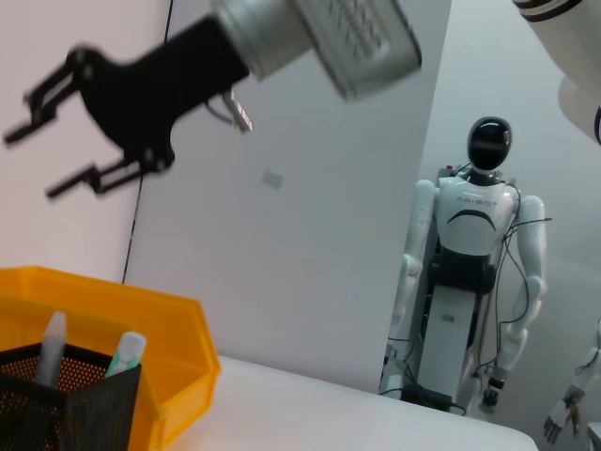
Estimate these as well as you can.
From the lens, pixel (486, 182) is about 228cm away.
From the lens, pixel (186, 122) is about 85cm away.
From the lens, pixel (454, 412) is about 243cm away.
